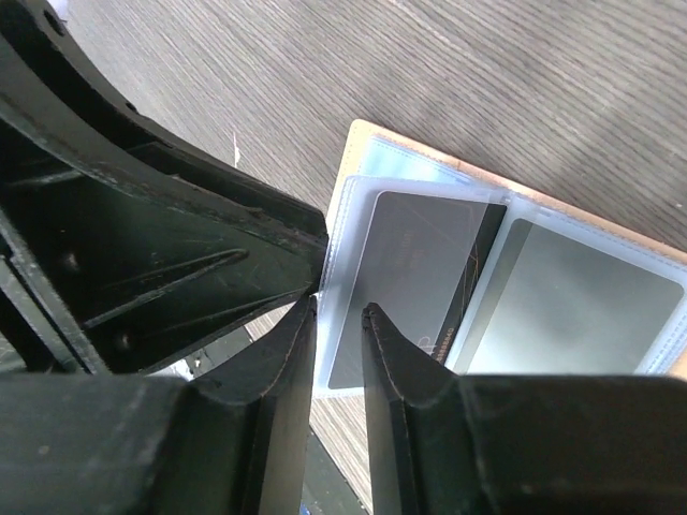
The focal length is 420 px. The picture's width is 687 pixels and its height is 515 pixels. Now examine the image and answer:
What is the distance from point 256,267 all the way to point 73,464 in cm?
10.3

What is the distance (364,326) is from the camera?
0.126 metres

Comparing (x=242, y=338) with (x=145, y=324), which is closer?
(x=145, y=324)

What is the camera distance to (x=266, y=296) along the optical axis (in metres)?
0.140

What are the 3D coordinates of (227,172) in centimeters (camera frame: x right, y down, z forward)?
(-4.2, -3.0, 14.9)

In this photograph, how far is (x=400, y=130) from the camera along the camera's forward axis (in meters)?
0.183

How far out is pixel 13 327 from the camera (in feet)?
0.344

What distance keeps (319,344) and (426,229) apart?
5.4 cm

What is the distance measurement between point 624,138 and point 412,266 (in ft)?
0.251

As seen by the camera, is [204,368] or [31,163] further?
[204,368]

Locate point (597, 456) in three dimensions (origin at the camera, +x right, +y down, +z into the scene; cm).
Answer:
(1.9, 1.5, 3.1)

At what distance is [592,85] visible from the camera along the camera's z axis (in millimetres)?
132

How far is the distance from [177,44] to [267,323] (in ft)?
0.672

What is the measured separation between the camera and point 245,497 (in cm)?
6.2

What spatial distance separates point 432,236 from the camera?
0.472 feet

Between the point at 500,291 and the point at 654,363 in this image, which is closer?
the point at 654,363

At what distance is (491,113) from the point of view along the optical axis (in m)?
0.155

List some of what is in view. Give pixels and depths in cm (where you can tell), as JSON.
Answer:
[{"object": "dark card", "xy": [413, 268], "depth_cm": 14.7}, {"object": "clear sleeve", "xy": [354, 215]}]
